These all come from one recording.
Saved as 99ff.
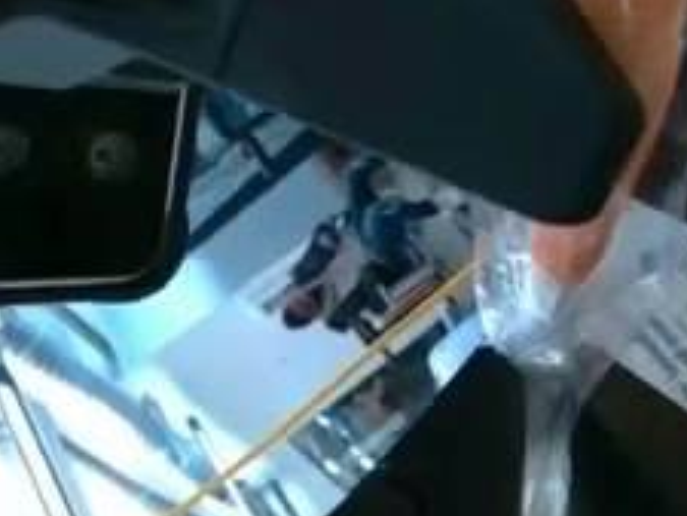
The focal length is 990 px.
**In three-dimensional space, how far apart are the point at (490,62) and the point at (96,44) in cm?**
4.1 cm.

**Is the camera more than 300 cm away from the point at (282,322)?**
Yes.

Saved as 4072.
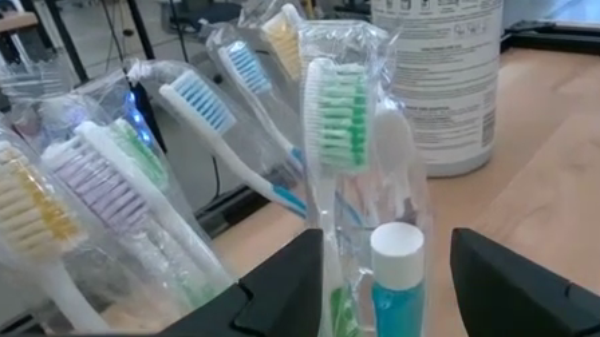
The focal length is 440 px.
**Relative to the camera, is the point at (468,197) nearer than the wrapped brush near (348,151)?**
No.

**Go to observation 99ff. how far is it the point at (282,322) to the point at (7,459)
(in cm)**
145.0 cm.

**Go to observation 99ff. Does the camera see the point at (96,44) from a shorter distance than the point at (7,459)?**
Yes.

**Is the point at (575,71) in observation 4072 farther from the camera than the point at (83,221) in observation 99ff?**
Yes.

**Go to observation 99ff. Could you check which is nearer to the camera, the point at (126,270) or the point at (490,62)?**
The point at (490,62).

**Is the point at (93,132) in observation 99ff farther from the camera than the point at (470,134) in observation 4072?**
No.

